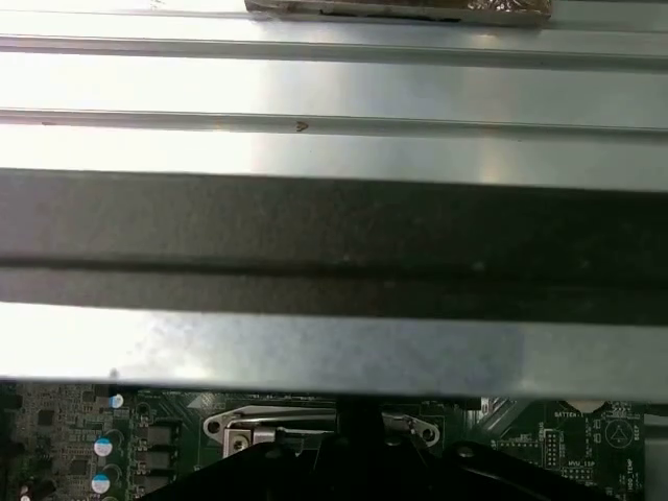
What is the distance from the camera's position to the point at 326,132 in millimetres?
219

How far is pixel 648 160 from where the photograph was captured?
216 millimetres

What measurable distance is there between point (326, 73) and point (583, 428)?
21.0 centimetres

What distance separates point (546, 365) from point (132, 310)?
37 mm

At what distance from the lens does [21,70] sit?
0.217 metres

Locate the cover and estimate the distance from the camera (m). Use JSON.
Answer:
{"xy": [314, 426], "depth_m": 0.179}

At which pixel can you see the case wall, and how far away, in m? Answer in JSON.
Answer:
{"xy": [334, 240], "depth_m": 0.036}

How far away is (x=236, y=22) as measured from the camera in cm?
22.0

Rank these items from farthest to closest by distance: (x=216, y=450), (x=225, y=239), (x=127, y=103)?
1. (x=127, y=103)
2. (x=216, y=450)
3. (x=225, y=239)

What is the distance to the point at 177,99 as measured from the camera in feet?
0.712

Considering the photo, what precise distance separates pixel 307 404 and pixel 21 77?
0.736ft

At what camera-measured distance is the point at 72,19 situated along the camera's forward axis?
220 millimetres

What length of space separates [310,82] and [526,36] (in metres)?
0.118

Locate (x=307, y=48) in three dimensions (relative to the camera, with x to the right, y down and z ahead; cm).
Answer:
(-1.3, -11.0, 21.9)

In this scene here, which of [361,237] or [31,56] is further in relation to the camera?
[31,56]

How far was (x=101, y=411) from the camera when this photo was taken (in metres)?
0.181

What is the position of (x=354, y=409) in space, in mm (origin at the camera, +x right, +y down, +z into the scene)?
(8, 51, 137)

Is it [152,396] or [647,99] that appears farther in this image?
[647,99]

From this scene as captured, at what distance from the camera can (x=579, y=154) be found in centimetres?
21.7
